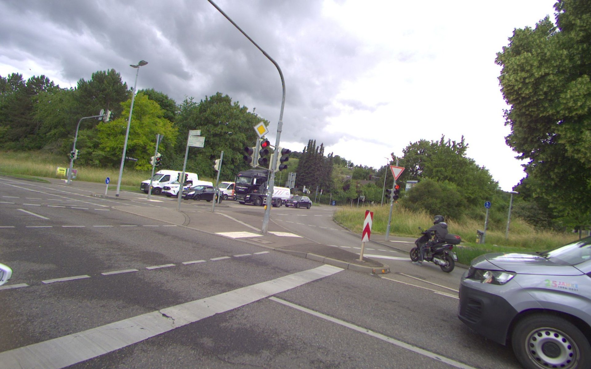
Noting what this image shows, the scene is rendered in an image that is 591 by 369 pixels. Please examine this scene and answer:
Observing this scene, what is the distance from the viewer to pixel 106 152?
43.2m

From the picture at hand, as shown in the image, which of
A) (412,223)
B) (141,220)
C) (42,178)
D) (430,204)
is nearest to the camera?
(141,220)

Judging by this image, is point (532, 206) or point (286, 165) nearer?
point (286, 165)

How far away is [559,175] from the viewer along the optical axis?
1024 cm

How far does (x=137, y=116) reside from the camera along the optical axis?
47148 mm

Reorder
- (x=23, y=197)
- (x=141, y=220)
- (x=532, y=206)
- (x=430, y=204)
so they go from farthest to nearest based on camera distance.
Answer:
(x=532, y=206)
(x=430, y=204)
(x=23, y=197)
(x=141, y=220)

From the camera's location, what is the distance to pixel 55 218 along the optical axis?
27.9 ft

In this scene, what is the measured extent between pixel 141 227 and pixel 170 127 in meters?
45.3

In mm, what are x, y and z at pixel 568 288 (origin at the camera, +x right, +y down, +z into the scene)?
(2750, 939, 3078)

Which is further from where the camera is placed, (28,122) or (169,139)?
(28,122)

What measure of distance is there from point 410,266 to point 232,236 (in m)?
5.48

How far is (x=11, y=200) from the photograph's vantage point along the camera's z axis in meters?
11.1

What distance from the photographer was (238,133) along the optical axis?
184ft

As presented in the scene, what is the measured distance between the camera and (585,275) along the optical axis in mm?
3053

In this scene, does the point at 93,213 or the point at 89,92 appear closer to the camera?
the point at 93,213

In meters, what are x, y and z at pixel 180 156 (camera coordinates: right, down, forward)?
(-20.16, -6.05, 52.59)

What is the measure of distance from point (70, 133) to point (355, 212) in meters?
46.1

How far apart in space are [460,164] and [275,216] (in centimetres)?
2275

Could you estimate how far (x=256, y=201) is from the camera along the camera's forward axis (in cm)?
3179

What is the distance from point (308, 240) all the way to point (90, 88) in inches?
1936

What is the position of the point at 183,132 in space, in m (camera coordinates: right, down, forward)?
(-21.89, -11.27, 58.64)

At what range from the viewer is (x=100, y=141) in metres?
43.2

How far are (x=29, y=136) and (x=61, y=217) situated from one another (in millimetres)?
59956
